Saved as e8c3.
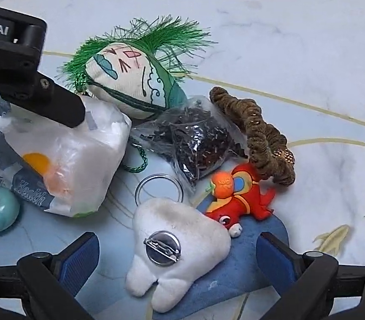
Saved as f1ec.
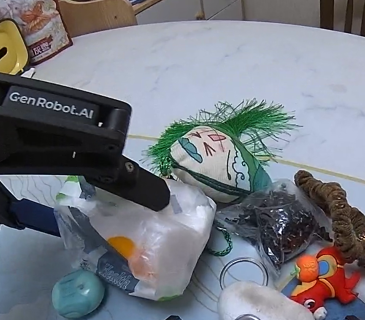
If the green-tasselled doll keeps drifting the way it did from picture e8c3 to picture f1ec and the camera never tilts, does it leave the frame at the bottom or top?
bottom
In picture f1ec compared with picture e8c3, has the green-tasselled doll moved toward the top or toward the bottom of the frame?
toward the bottom
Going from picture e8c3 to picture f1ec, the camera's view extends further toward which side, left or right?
left
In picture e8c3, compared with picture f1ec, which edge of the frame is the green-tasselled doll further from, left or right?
right
